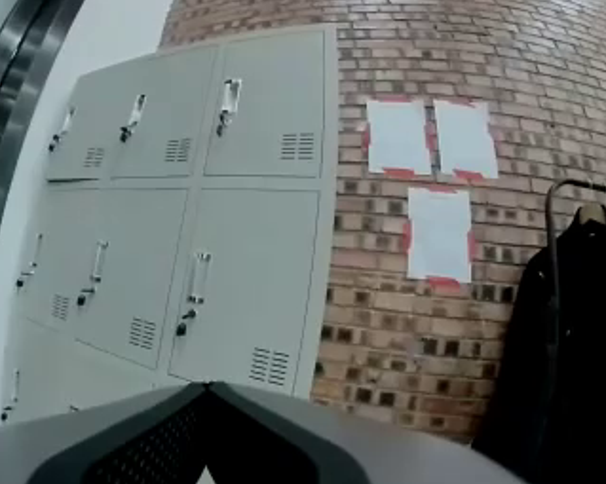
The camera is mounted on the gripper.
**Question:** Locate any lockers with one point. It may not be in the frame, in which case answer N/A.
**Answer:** (181,226)

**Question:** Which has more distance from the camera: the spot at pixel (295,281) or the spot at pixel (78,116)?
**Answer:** spot at pixel (78,116)

